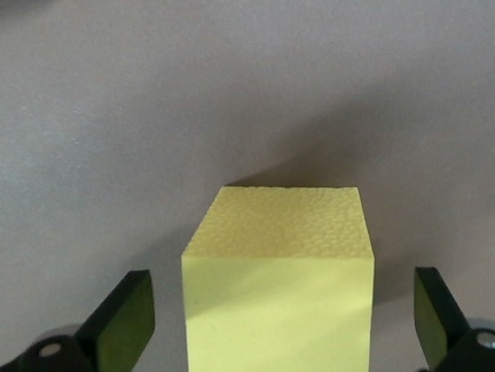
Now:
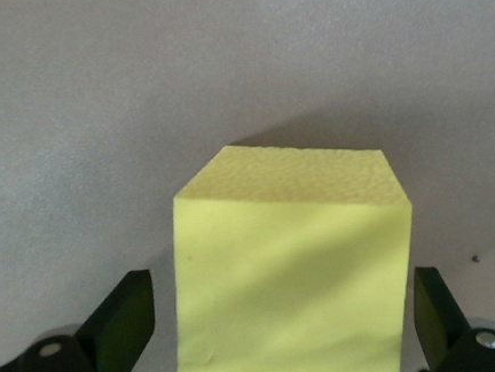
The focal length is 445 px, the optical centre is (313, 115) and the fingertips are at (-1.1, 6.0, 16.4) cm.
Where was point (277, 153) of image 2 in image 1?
[267, 195]
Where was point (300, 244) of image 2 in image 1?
[284, 289]
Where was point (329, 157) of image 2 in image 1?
[311, 199]
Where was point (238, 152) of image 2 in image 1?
[233, 194]
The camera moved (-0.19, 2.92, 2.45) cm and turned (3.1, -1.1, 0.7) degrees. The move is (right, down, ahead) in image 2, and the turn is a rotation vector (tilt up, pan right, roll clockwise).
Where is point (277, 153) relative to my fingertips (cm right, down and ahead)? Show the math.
Same point in image 1: (267, 195)
Lens distortion: small
Without the rotation = (267, 195) rotated by (-3.1, 1.1, -0.7) degrees = (276, 220)
Disparity in y = 220 - 153 = 67 px
Pixels from centre = 220 - 115 = 105 px
Depth = (focal length * move down - pixels from centre * move ahead) / disparity = (445 * 2.92 - 105 * 2.45) / 67 = (1299.4 - 257.25) / 67 = 1042.15 / 67 = 15.6 cm
Right of the camera = (x - centre x) * depth / focal length = (277 - 313) * 15.6 / 445 = -1.3 cm
Down from the camera = (y - centre y) * depth / focal length = (153 - 115) * 15.6 / 445 = 1.3 cm
From the fingertips = (right, down, depth) - fingertips = (-1.3, 1.3, 15.6) - (-1.1, 6.0, 16.4) = (-0.2, -4.7, -0.8) cm
Between the fingers? no
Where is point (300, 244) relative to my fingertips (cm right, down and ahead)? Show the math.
Same point in image 1: (284, 289)
Lens distortion: small
Without the rotation = (284, 289) rotated by (-3.1, 1.1, -0.7) degrees = (294, 317)
Disparity in y = 317 - 244 = 73 px
Pixels from centre = 317 - 115 = 202 px
Depth = (focal length * move down - pixels from centre * move ahead) / disparity = (445 * 2.92 - 202 * 2.45) / 73 = (1299.4 - 494.9) / 73 = 804.5 / 73 = 11.0 cm
Right of the camera = (x - centre x) * depth / focal length = (300 - 313) * 11.0 / 445 = -0.3 cm
Down from the camera = (y - centre y) * depth / focal length = (244 - 115) * 11.0 / 445 = 3.2 cm
From the fingertips = (right, down, depth) - fingertips = (-0.3, 3.2, 11.0) - (-1.1, 6.0, 16.4) = (0.8, -2.8, -5.4) cm
Between the fingers? no
